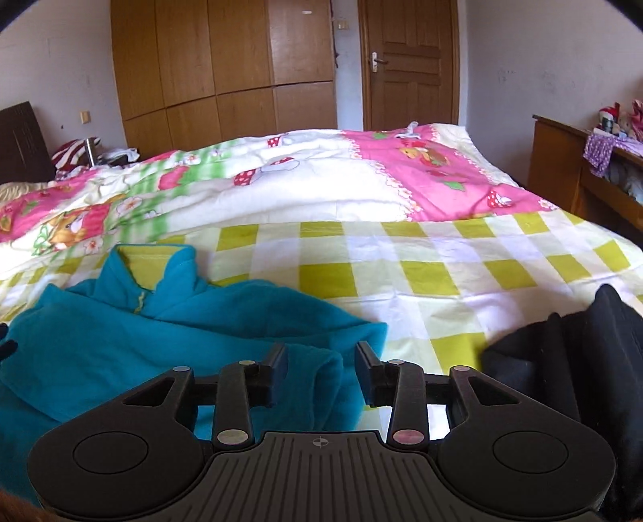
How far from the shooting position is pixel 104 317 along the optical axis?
25.3cm

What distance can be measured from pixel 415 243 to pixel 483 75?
249.4cm

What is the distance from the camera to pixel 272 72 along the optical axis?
5.356 feet

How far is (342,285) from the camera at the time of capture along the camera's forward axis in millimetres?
289

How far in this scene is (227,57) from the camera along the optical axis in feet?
5.055

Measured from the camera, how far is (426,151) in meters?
0.666

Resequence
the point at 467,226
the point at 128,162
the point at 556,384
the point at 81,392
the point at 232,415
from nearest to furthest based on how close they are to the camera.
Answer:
the point at 232,415
the point at 556,384
the point at 81,392
the point at 467,226
the point at 128,162

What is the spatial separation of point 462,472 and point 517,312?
263 mm

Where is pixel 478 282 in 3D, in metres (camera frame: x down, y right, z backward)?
(0.005, 0.168, -0.293)

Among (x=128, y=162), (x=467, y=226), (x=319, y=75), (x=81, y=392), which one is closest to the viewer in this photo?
(x=81, y=392)

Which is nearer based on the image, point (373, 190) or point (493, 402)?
point (493, 402)

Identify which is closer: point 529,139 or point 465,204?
point 465,204

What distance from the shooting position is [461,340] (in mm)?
228

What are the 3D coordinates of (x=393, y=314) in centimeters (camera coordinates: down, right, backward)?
(3.2, 6.2, -25.4)

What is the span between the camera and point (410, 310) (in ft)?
0.846

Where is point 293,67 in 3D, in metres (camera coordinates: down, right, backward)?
(-1.389, -0.186, -1.623)

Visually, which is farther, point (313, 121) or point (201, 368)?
point (313, 121)

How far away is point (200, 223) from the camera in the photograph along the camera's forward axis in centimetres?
42.6

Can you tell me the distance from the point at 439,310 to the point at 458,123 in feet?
9.125

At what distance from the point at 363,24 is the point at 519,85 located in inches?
52.32

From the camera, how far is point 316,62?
63.51 inches

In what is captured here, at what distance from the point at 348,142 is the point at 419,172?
0.337 m

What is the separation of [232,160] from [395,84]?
216.7cm
